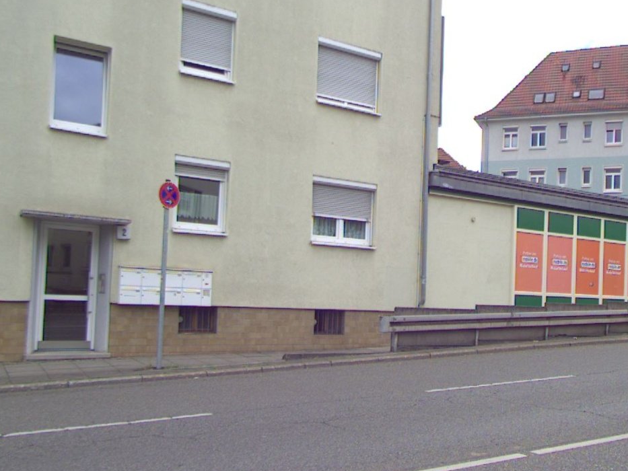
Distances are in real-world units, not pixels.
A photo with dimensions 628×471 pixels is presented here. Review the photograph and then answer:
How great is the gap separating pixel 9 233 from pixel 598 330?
12963 millimetres

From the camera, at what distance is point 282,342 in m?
13.8

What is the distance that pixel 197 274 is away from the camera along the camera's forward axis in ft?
42.1

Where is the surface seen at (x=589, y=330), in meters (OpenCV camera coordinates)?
(6.75, 2.21, 15.68)

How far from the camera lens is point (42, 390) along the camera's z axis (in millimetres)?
8929

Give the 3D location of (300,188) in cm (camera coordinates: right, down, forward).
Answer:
(-26, -94, 1408)

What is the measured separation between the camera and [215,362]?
36.0 feet

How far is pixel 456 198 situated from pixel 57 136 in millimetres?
9003

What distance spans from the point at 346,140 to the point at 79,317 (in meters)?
6.62

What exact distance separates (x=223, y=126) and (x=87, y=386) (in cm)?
598

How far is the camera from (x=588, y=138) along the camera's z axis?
4941cm

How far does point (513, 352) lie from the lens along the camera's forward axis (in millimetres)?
12461

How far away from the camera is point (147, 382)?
31.1 ft

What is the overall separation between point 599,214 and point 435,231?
6.05m

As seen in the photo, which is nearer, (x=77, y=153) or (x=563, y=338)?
(x=77, y=153)

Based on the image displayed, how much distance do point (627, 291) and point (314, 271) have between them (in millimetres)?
10677

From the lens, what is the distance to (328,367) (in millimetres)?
10878

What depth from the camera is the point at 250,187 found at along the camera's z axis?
13.6 m

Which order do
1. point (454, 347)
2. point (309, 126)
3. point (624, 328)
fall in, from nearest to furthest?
point (454, 347), point (309, 126), point (624, 328)

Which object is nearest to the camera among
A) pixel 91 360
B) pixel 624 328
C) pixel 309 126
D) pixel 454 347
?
pixel 91 360

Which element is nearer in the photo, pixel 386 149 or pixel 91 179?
pixel 91 179

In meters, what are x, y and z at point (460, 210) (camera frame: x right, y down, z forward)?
(3.64, -0.59, 16.26)

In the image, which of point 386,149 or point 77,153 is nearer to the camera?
point 77,153
